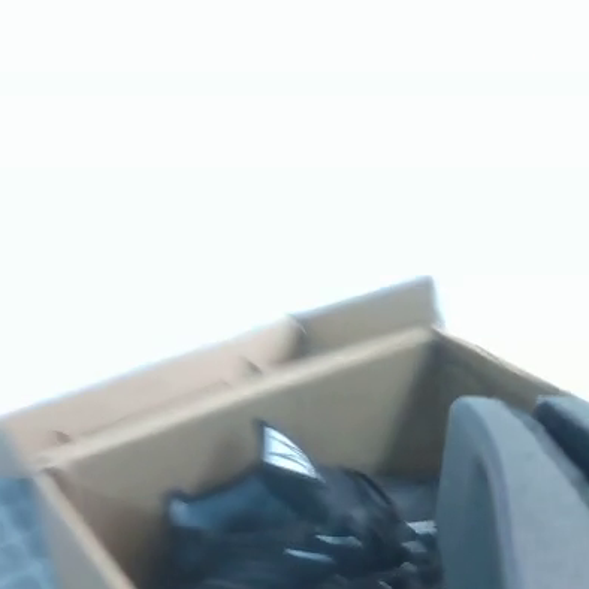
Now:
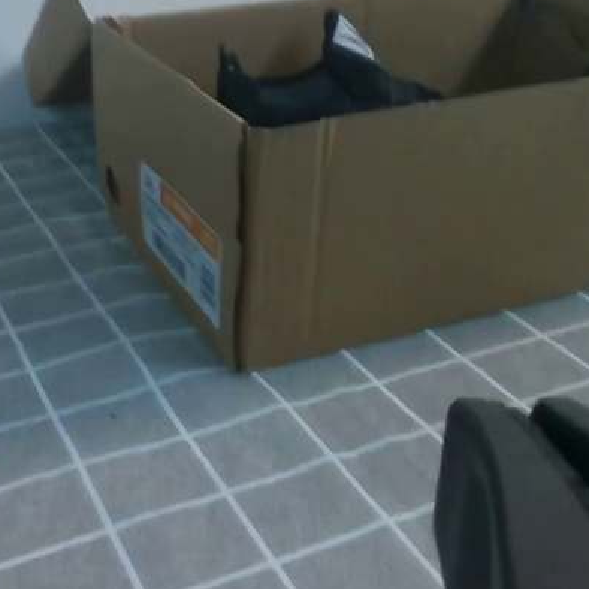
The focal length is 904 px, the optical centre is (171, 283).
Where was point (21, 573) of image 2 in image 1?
out of view
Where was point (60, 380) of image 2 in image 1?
out of view
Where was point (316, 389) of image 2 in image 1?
out of view
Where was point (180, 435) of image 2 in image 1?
out of view
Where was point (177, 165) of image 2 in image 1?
out of view
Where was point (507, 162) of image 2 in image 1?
out of view
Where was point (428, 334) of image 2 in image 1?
out of view
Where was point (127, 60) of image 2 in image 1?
[75, 538]
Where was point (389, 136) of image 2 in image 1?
out of view
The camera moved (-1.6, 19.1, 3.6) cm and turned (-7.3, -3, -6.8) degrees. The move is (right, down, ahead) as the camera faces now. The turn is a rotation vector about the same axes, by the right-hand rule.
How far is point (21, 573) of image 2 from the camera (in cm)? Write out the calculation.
Match in image 1: out of view, so can't triangulate
Depth by eye ≈ 32.4 cm
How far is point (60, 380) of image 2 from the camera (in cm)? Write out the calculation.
Match in image 1: out of view, so can't triangulate
Depth by eye ≈ 42.9 cm
